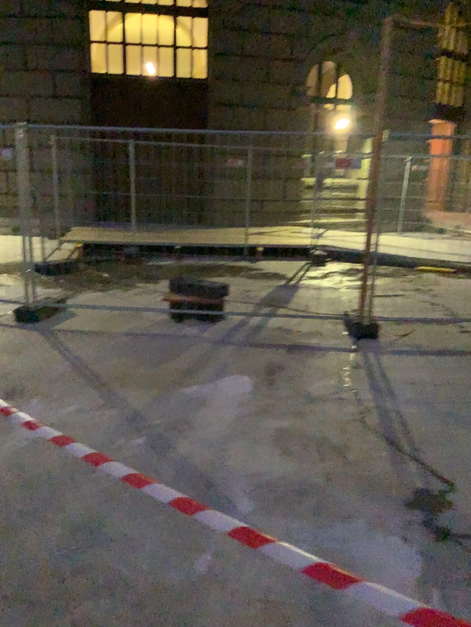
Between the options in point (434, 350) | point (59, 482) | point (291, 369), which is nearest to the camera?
point (59, 482)

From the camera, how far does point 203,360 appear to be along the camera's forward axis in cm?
442

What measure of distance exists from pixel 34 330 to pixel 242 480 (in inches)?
118

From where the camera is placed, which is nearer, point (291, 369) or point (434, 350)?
point (291, 369)

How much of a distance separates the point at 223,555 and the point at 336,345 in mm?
2946

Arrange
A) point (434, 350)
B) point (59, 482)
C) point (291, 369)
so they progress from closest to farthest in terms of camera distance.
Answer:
point (59, 482) → point (291, 369) → point (434, 350)

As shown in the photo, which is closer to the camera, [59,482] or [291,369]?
[59,482]

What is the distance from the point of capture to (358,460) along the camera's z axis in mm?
2900

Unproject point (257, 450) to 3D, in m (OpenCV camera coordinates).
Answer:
(0.13, 0.82, 2.98)

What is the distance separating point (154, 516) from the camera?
2391mm

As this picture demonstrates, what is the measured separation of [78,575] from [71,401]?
162 centimetres

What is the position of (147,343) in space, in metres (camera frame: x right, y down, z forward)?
(-0.80, 0.33, 4.77)

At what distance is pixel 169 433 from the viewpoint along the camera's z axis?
3.12 metres

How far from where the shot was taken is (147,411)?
3.41 meters

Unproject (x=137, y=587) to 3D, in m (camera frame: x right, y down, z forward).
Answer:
(-0.36, 1.05, 1.94)

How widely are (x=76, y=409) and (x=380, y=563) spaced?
2.09 m

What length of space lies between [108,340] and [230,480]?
2.46 meters

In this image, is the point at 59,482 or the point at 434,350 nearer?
the point at 59,482

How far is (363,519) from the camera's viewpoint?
2.38 metres

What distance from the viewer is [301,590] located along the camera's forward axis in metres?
1.91

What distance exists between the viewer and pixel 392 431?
3256 mm

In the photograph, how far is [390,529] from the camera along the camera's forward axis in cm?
232

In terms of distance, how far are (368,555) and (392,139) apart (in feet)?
12.7
